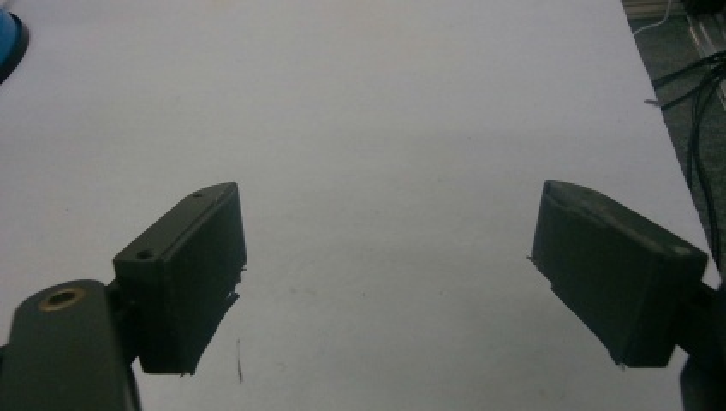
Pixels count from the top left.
Pixel column 541, row 137 is at a depth of 16.2 centimeters.
Pixel column 276, row 312 is at a depth of 14.1 centimeters.
Pixel column 192, row 74 is at a depth of 22.3 centimeters.
